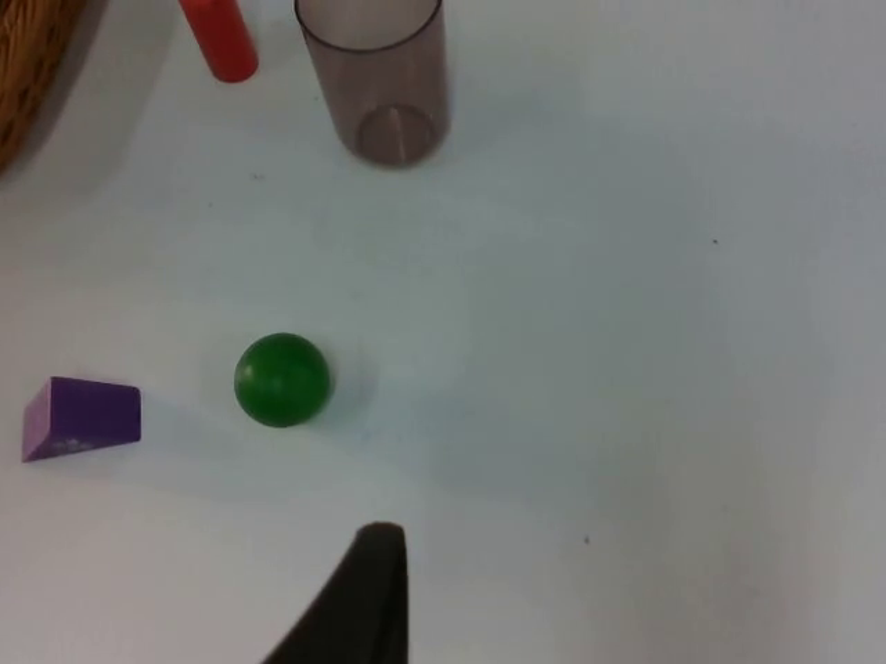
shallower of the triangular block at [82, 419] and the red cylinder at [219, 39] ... triangular block
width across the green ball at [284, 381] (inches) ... 1.7
